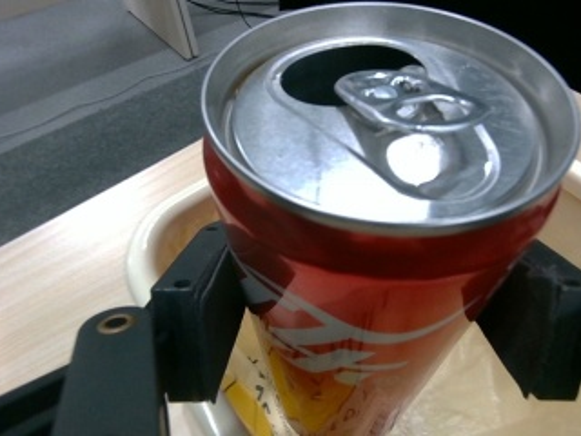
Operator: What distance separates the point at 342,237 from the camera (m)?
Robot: 0.053 meters.
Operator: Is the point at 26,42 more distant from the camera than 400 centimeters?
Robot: No.
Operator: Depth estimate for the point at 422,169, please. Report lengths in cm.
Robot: 6.5 centimeters.
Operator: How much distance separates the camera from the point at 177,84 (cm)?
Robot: 155.4 centimeters.
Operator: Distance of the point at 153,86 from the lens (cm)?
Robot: 155.7 centimeters.
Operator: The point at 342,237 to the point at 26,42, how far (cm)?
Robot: 221.3 centimeters.
